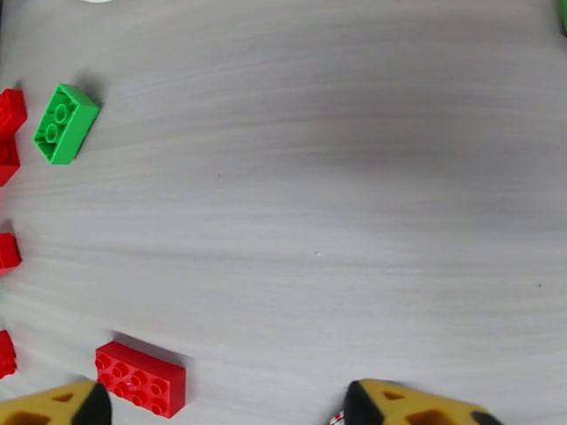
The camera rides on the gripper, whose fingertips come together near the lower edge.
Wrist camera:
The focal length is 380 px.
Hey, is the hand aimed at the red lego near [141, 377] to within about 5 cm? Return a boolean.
false

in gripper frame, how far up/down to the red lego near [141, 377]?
9.9 cm down

